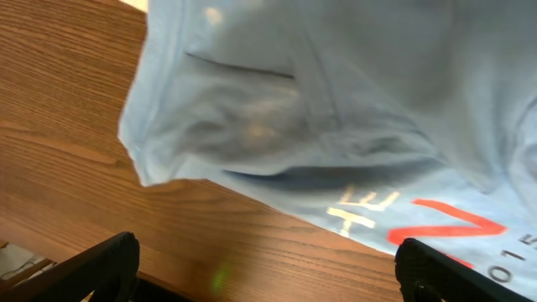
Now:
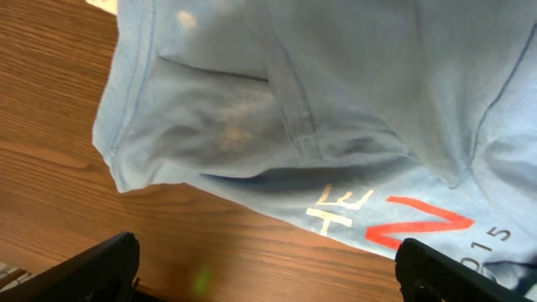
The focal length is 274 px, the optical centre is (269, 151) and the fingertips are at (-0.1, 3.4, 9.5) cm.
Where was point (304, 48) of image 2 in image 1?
[332, 45]
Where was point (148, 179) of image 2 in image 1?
[170, 174]
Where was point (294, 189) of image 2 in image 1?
[316, 188]
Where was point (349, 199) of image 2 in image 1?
[373, 200]
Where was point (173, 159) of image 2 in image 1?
[196, 155]
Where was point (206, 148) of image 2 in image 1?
[229, 144]
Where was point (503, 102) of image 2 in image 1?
out of view
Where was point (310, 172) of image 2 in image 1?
[333, 171]
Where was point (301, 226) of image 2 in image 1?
[322, 225]
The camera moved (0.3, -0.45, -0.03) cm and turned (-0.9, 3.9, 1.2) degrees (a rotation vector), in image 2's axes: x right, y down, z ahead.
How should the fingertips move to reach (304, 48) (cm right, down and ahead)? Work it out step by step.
Match in image 1: (332, 45)
Lens distortion: small
Corrected for the turn = (332, 45) rotated by (0.9, -3.9, -1.2) degrees = (311, 40)
Parallax in y = 40 - 48 = -8 px, too small to triangulate
Depth ≈ 14.4 cm
Right of the camera = (x - centre x) · depth / focal length = (304 - 269) · 14.4 / 274 = 1.8 cm
Down from the camera = (y - centre y) · depth / focal length = (48 - 151) · 14.4 / 274 = -5.4 cm
From the fingertips = (right, down, depth) - fingertips = (1.8, -5.4, 14.4) - (-0.1, 3.4, 9.5) = (1.9, -8.8, 4.9) cm
Between the fingers? no
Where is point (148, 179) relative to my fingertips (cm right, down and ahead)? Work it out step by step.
Match in image 1: (170, 174)
Lens distortion: small
Corrected for the turn = (170, 174) rotated by (0.9, -3.9, -1.2) degrees = (149, 173)
Parallax in y = 173 - 179 = -6 px, too small to triangulate
Depth ≈ 18.9 cm
Right of the camera = (x - centre x) · depth / focal length = (148 - 269) · 18.9 / 274 = -8.3 cm
Down from the camera = (y - centre y) · depth / focal length = (179 - 151) · 18.9 / 274 = 1.9 cm
From the fingertips = (right, down, depth) - fingertips = (-8.3, 1.9, 18.9) - (-0.1, 3.4, 9.5) = (-8.2, -1.5, 9.4) cm
Between the fingers? no
